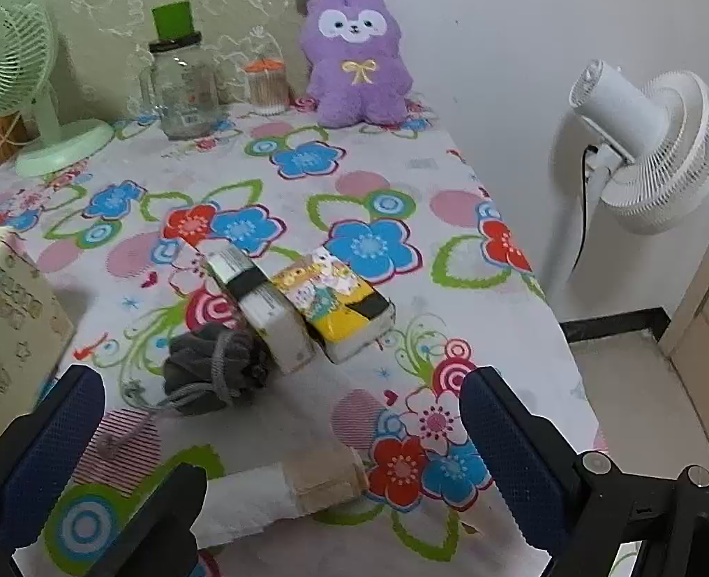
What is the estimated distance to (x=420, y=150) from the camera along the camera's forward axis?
1.562ft

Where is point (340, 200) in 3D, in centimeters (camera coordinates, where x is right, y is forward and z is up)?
(-1.2, 39.4, 8.1)

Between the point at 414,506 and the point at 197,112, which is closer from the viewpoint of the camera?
the point at 414,506

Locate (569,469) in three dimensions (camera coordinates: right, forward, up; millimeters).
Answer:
(45, 74, -37)

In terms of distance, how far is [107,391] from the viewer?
23.6 cm

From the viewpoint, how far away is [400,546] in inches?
7.02

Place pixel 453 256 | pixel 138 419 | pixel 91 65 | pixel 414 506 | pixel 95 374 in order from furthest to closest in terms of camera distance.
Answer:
pixel 91 65, pixel 453 256, pixel 138 419, pixel 414 506, pixel 95 374

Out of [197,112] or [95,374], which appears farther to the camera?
[197,112]

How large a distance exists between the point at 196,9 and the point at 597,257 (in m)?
1.01

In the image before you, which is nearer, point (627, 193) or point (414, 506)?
point (414, 506)

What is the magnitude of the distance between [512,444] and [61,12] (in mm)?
795

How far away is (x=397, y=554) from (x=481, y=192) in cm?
33.3

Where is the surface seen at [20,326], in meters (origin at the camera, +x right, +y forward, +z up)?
(-0.202, 0.206, -0.029)

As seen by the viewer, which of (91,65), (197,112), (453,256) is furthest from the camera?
(91,65)

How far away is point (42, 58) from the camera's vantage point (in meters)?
0.37

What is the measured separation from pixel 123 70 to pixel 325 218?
1.616 feet

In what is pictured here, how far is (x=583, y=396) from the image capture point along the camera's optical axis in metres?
0.23

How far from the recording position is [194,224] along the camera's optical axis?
1.217ft

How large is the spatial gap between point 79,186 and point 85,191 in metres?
0.02

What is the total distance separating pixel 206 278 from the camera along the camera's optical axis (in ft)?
1.04

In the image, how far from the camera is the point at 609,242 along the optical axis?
922 mm

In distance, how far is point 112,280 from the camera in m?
0.32

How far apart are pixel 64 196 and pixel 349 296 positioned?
0.40 meters
